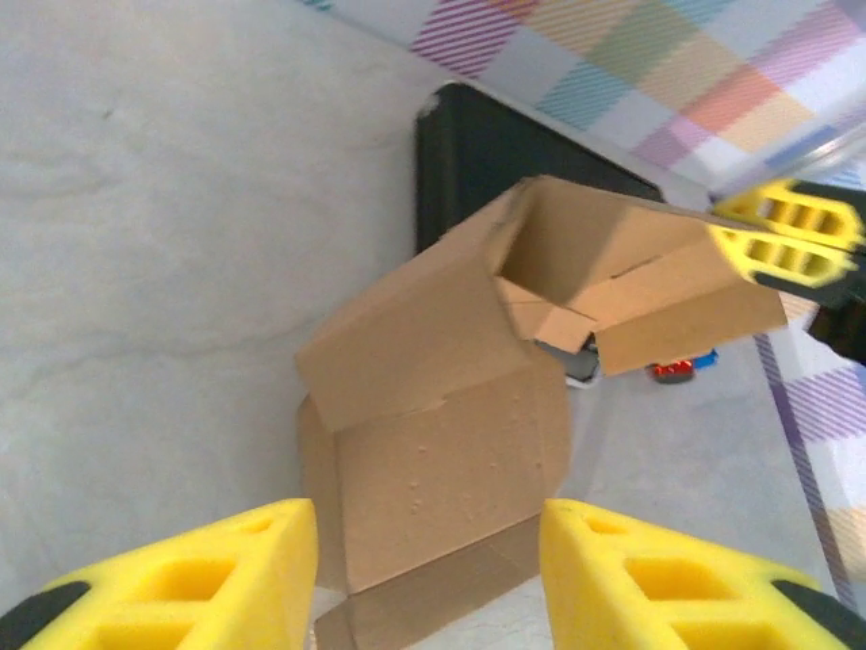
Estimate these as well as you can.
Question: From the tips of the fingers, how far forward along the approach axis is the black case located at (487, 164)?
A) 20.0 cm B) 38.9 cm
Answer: B

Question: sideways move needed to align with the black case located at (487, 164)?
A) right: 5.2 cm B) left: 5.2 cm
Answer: A

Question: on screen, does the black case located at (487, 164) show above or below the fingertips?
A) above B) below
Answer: A

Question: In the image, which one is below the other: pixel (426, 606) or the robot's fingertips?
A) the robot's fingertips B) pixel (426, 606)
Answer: B

